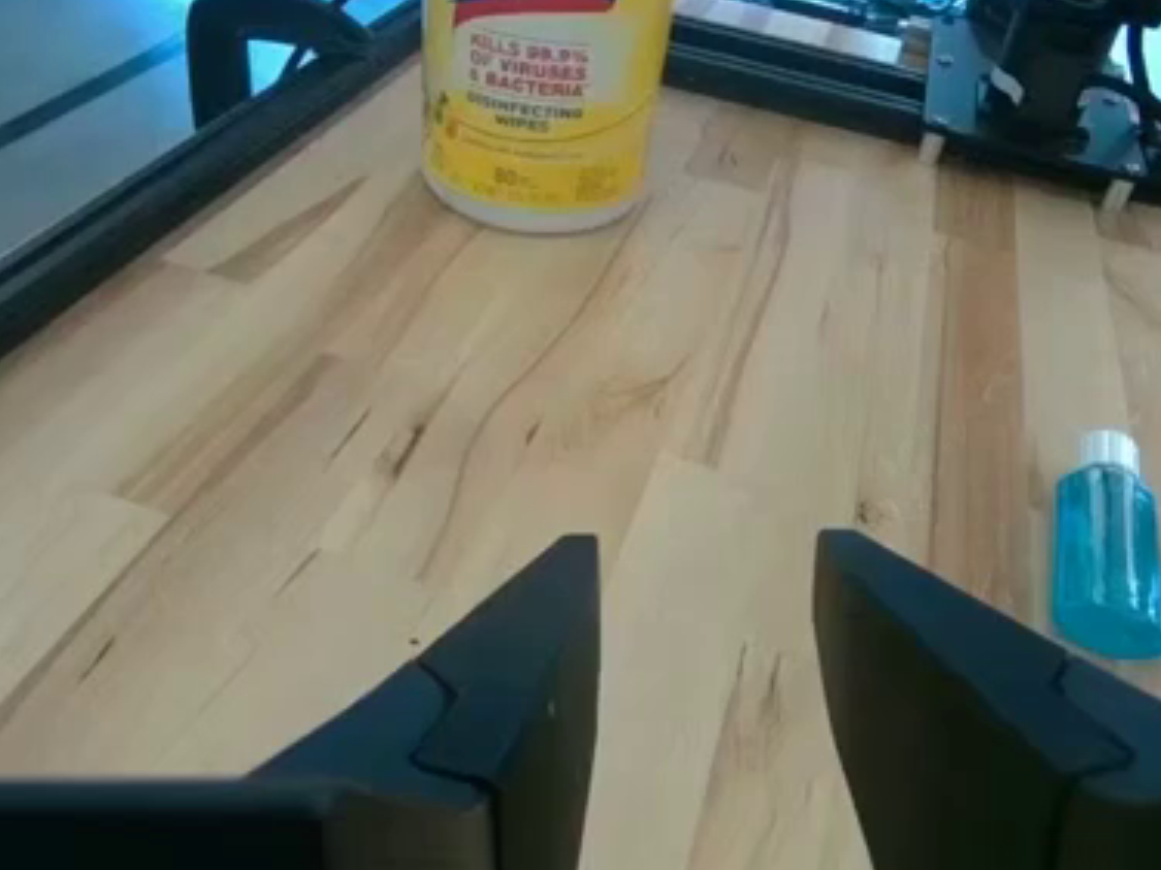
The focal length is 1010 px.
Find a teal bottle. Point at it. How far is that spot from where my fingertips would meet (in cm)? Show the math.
Where the fingertips would meet: at (718, 571), depth: about 11.0 cm
Teal bottle: at (1109, 549), depth: about 32.1 cm
Forward = object depth - fingertip depth = 32.1 - 11.0 = 21.1 cm
Right of the fingertips: about 14.6 cm
Down from the fingertips: about 3.0 cm
Straight-line distance = sqrt(forward^2 + right^2 + down^2) = sqrt(21.1^2 + 14.6^2 + 3.0^2) = 25.8 cm
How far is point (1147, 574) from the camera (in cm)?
31.4
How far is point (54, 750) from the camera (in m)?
0.243
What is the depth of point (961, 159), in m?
0.583
